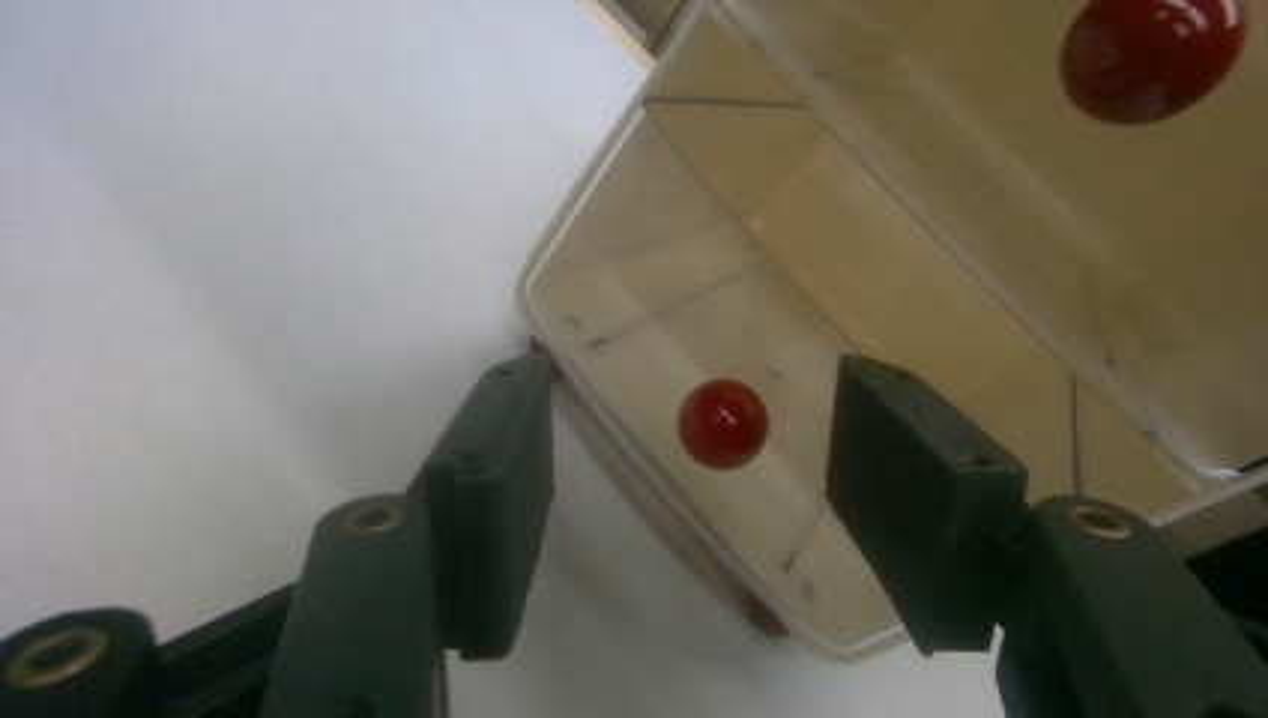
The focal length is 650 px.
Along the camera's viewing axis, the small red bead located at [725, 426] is 0.121 metres out.
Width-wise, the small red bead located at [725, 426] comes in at 0.016 metres.
